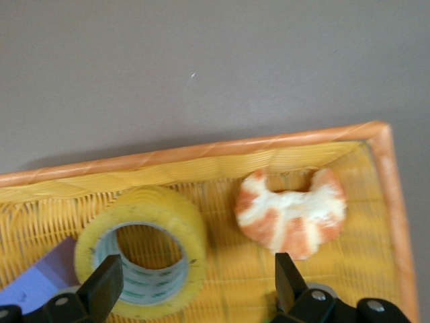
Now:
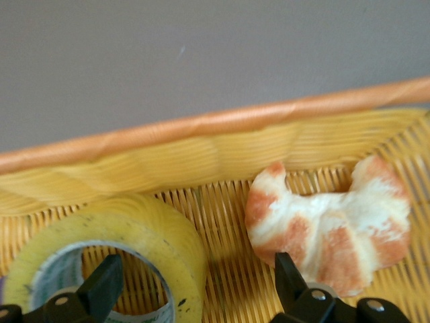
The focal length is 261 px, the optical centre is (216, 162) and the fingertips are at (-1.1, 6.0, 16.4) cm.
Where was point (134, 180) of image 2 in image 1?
[158, 178]
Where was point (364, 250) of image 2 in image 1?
[312, 232]
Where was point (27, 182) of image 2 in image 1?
[86, 180]
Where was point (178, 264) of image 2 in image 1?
[192, 237]
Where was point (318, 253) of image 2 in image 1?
[282, 232]
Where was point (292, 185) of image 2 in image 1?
[270, 184]
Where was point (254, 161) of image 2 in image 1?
[244, 168]
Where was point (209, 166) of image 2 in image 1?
[212, 170]
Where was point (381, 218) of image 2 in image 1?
[325, 212]
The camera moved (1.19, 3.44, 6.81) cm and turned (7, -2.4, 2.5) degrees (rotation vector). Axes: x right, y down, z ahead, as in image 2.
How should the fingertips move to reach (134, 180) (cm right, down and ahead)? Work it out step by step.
Match in image 1: (158, 178)
Lens distortion: small
Without the rotation = (158, 178) rotated by (-7, 2.4, -2.5) degrees = (170, 212)
Disparity in x = 170 - 134 = 36 px
Pixels from centre = 170 - 216 = -46 px
Depth = (focal length * move right - pixels from centre * move ahead) / disparity = (261 * 1.19 - (-46) * 6.81) / 36 = (310.59 - (-313.26)) / 36 = 623.85 / 36 = 17.3 cm
Right of the camera = (x - centre x) * depth / focal length = (134 - 216) * 17.3 / 261 = -5.4 cm
Down from the camera = (y - centre y) * depth / focal length = (180 - 162) * 17.3 / 261 = 1.2 cm
From the fingertips = (right, down, depth) - fingertips = (-5.4, 1.2, 17.3) - (-1.1, 6.0, 16.4) = (-4.3, -4.8, 0.9) cm
Between the fingers? no
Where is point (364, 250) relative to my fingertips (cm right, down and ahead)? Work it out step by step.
Match in image 1: (312, 232)
Lens distortion: small
Without the rotation = (312, 232) rotated by (-7, 2.4, -2.5) degrees = (333, 264)
Disparity in x = 333 - 364 = -31 px
Pixels from centre = 333 - 216 = 117 px
Depth = (focal length * move right - pixels from centre * move ahead) / disparity = (261 * 1.19 - 117 * 6.81) / (-31) = (310.59 - 796.77) / (-31) = -486.18 / (-31) = 15.7 cm
Right of the camera = (x - centre x) * depth / focal length = (364 - 216) * 15.7 / 261 = 8.9 cm
Down from the camera = (y - centre y) * depth / focal length = (250 - 162) * 15.7 / 261 = 5.3 cm
From the fingertips = (right, down, depth) - fingertips = (8.9, 5.3, 15.7) - (-1.1, 6.0, 16.4) = (10.0, -0.7, -0.7) cm
Between the fingers? no
